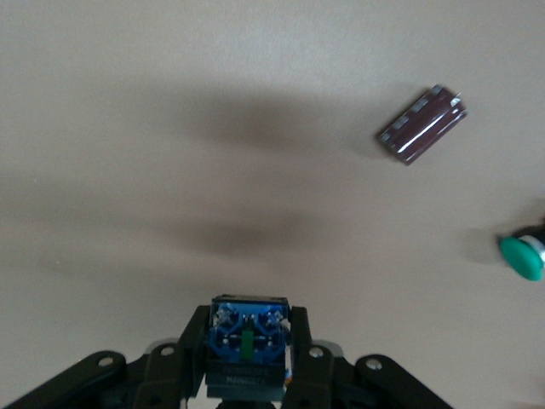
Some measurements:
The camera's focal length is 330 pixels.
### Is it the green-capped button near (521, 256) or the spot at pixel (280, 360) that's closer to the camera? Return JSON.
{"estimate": "spot at pixel (280, 360)"}

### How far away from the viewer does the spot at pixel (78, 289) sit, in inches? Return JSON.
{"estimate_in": 11.8}

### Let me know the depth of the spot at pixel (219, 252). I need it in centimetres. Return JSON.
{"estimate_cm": 28.5}

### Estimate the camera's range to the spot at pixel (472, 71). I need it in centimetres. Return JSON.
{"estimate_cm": 23.2}

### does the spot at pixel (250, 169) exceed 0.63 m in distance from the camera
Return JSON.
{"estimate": false}

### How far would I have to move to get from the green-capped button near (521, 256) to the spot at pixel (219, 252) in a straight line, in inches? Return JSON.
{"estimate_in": 9.6}

